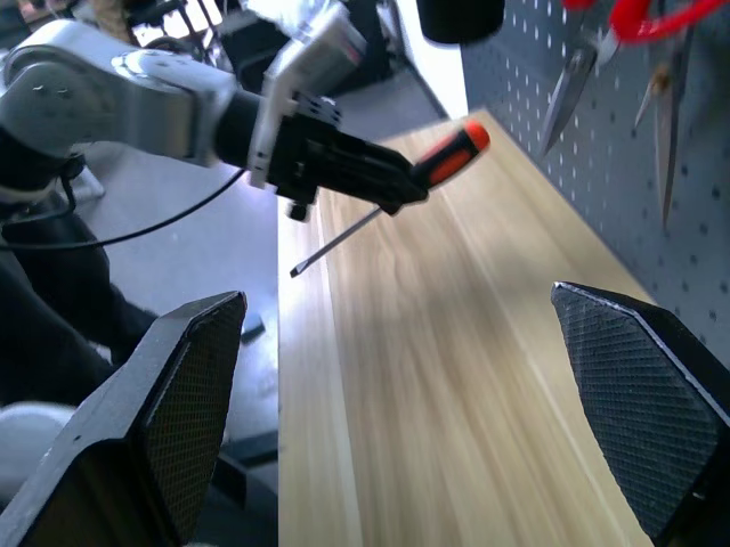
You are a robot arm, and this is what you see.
Let me know the depth of pixel <297, 434>. Use a full sentence.
Along the camera's viewing axis, pixel <297, 434> is 32.3 centimetres out.
How much distance separates the camera from pixel <529, 383>? Use a full sentence.
Seen from the camera, pixel <529, 383> lies at a depth of 29.7 centimetres.
What's the 3D distance pixel <230, 336> to pixel <524, 89>? Use a full sentence.
Taking depth into account, pixel <230, 336> and pixel <524, 89> are 47.9 centimetres apart.
